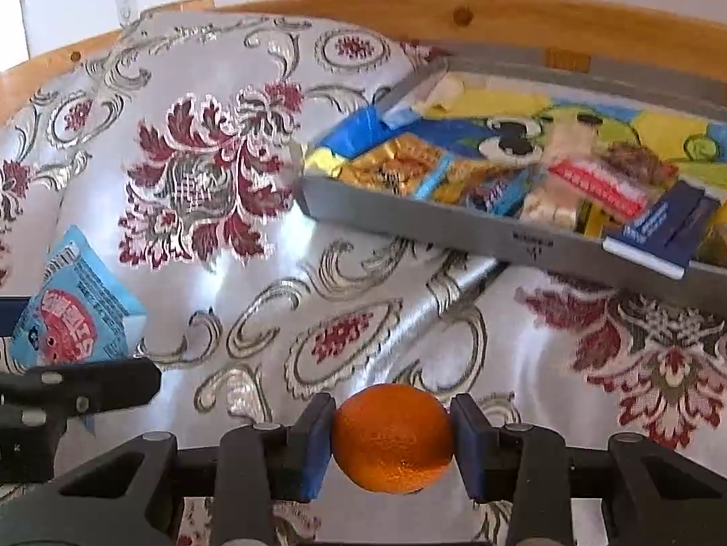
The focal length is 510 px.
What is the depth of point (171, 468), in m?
0.079
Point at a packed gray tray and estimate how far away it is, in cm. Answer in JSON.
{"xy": [522, 242], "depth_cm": 28.3}
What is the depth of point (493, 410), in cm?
24.8
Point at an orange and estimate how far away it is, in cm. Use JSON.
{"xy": [392, 449], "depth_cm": 12.3}
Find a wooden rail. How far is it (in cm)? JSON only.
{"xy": [590, 16], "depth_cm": 40.7}
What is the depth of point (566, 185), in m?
0.282
